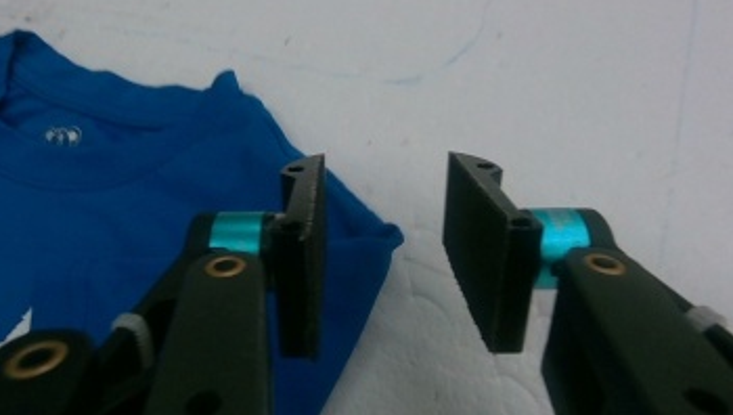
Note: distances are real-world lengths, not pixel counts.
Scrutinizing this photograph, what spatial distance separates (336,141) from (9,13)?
21.6 centimetres

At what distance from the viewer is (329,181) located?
143 millimetres

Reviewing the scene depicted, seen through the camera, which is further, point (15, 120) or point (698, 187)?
point (15, 120)

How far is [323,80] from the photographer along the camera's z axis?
7.02 inches

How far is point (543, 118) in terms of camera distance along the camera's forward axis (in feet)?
0.514

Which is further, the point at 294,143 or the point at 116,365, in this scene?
the point at 294,143

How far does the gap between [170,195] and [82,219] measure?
0.034 meters

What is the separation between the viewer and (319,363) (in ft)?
0.373

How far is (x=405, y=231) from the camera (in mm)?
142

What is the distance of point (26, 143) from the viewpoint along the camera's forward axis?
17.6 centimetres

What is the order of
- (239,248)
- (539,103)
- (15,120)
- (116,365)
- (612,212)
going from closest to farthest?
(116,365)
(239,248)
(612,212)
(539,103)
(15,120)

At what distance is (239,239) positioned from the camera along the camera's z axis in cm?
8.2

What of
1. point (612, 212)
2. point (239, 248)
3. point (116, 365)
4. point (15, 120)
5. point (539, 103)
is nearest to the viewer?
point (116, 365)

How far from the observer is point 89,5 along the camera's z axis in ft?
0.751

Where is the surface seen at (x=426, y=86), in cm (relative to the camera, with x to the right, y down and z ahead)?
(2.2, -4.5, 17.0)

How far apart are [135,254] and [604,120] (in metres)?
0.160

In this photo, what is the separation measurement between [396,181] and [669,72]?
0.101 m

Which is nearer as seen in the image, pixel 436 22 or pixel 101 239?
pixel 101 239

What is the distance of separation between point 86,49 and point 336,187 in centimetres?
16.0

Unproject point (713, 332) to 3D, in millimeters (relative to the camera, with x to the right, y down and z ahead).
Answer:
(47, 17, 64)

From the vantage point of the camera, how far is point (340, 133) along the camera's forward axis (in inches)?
6.47

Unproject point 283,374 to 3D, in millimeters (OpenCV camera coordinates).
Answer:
(-19, 39, 106)

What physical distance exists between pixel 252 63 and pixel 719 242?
0.171 metres
